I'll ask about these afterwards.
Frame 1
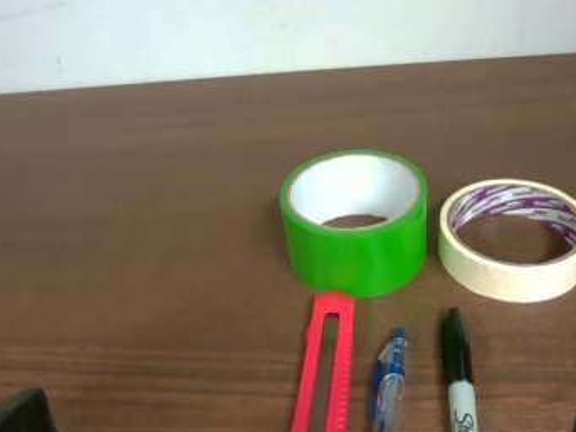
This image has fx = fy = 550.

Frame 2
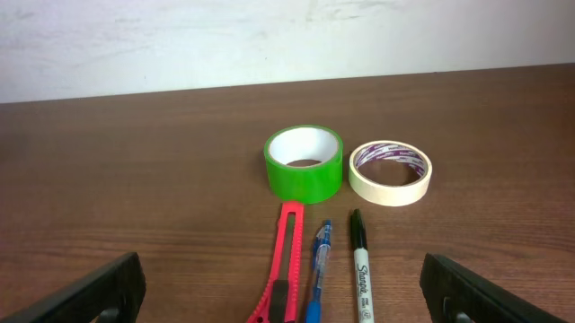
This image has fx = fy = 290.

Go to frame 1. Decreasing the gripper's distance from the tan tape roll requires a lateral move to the right.
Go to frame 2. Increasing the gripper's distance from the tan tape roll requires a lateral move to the left.
